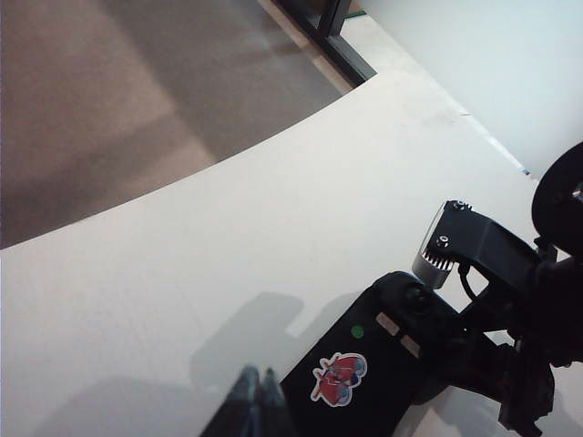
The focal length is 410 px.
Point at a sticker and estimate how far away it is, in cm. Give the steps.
Pixel: (341, 373)
Endpoints: (337, 406), (341, 353)
Span in pixels = √((341 − 337)² + (406 − 353)²) = 53 px
Actual span ≈ 3.7 cm
Distance from the camera = focal length × actual span / span in pixels = 410 × 3.7 / 53 = 28.6 cm
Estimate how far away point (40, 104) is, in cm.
110.8
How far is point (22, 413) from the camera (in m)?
0.261
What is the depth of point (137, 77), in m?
1.244
